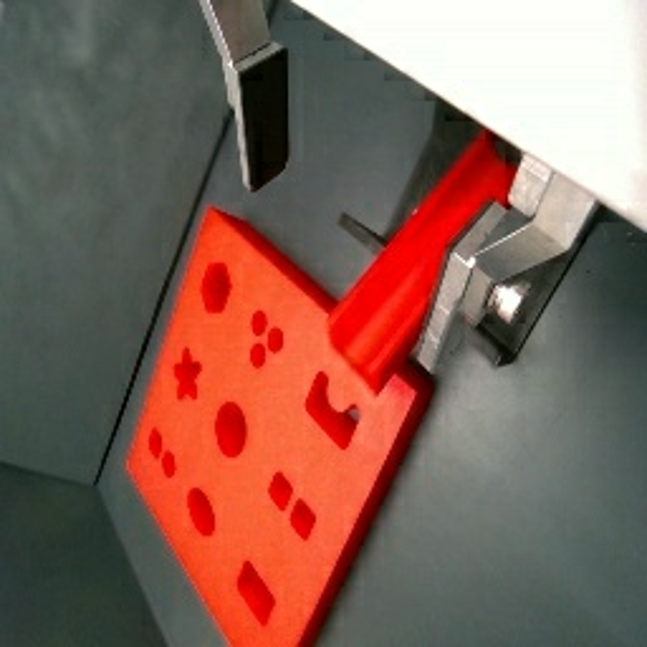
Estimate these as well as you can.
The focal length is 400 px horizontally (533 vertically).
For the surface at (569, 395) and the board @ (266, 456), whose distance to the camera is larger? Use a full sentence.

From the camera's viewpoint, the farther of the surface at (569, 395) and the board @ (266, 456) is the board @ (266, 456).

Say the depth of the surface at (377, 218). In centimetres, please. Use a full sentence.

The surface at (377, 218) appears at a camera distance of 32.9 cm.

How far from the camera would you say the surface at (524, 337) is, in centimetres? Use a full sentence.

The range from the camera to the surface at (524, 337) is 26.2 cm.

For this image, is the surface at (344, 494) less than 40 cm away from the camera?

yep

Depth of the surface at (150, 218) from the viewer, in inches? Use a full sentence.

The z-distance from the camera to the surface at (150, 218) is 17.1 in.

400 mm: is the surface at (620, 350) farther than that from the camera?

nope

